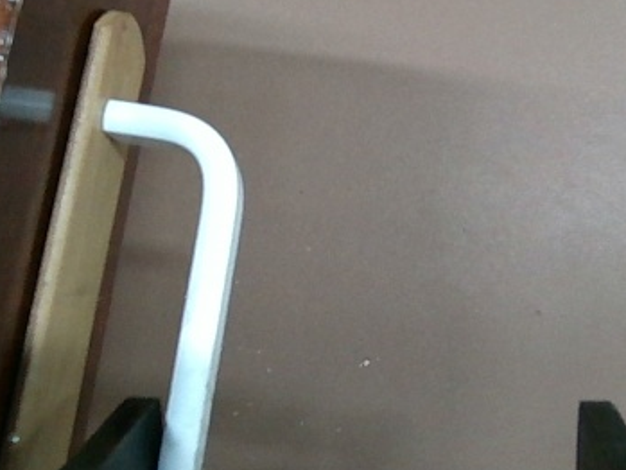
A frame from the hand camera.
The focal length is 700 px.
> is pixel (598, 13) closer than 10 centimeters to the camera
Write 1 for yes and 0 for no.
0
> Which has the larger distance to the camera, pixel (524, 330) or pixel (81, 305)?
Pixel (524, 330).
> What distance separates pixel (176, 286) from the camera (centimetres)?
30.8 centimeters.
